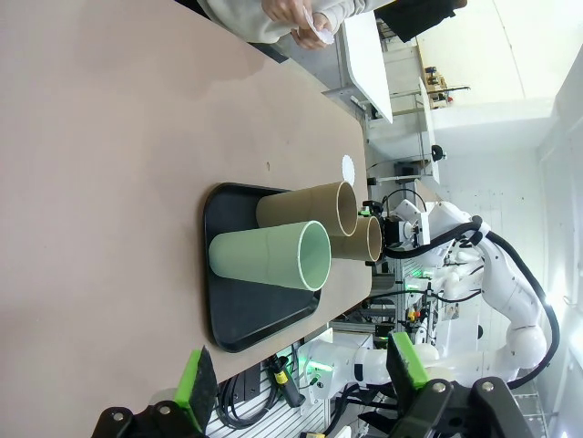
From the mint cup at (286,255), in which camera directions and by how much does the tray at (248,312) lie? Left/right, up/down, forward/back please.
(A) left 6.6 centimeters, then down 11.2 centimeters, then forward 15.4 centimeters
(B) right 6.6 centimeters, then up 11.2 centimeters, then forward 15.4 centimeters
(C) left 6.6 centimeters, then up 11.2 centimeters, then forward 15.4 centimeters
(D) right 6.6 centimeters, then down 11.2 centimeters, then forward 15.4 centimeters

A

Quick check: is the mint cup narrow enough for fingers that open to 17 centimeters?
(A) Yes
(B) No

A

